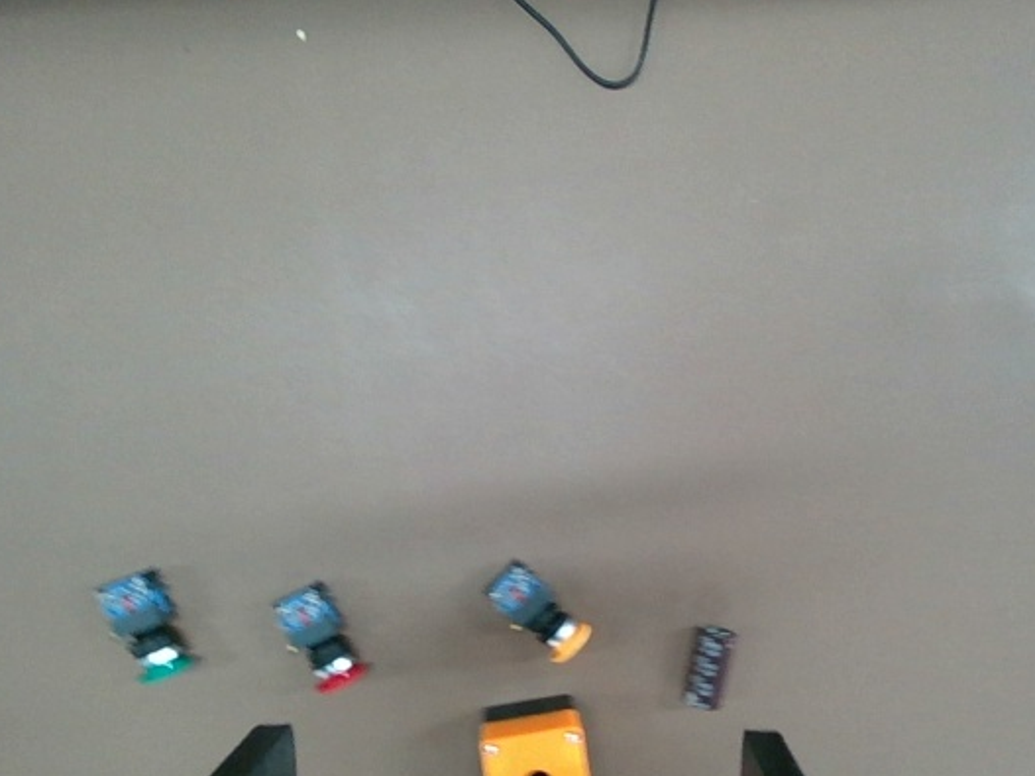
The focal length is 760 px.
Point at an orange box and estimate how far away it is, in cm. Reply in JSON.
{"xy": [535, 745], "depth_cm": 55.2}
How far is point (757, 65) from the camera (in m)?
0.57
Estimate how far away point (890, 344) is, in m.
0.61
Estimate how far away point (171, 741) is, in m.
0.58
